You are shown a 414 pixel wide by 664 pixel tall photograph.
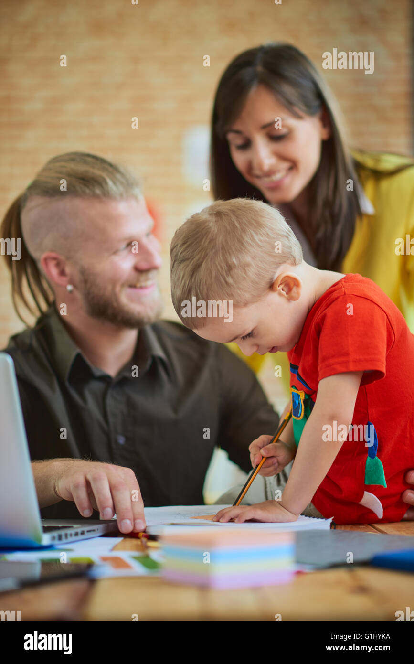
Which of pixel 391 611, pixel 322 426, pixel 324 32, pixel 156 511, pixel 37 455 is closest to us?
pixel 391 611

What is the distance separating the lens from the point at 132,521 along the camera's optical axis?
84 cm

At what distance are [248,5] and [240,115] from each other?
2.58 meters

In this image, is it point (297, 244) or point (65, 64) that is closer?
point (297, 244)

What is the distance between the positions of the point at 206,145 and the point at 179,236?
3.14 m

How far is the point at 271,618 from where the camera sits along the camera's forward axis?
0.44 m

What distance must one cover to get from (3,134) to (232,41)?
1.55 m

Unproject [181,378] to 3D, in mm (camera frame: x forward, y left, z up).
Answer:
(1711, 72, -128)

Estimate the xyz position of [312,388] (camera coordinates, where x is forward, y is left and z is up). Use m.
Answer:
(0.98, -0.17, -0.09)

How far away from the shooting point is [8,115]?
154 inches

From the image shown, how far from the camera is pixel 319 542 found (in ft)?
2.19

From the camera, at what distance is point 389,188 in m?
1.76

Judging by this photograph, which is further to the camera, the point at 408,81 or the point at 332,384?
the point at 408,81

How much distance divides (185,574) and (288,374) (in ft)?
4.37

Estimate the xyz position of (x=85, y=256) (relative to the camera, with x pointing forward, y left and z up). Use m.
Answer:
(1.66, 0.33, 0.20)

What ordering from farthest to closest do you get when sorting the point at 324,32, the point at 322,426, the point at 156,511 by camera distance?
the point at 324,32, the point at 156,511, the point at 322,426

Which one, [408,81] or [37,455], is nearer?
[37,455]

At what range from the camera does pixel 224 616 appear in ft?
1.43

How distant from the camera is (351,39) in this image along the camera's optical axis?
3.81 metres

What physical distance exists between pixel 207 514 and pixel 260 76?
4.03 feet

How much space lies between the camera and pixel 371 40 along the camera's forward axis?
3809mm

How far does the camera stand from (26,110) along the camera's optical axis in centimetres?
390

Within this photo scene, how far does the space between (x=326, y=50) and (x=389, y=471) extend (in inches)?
137
